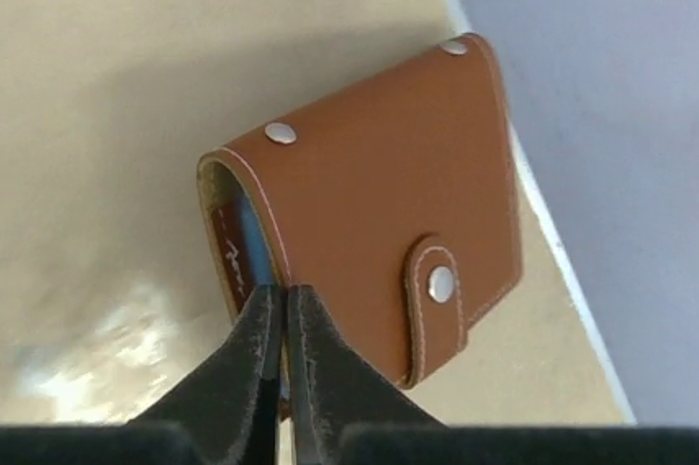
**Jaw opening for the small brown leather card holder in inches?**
3.4 inches

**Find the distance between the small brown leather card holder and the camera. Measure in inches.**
6.6 inches

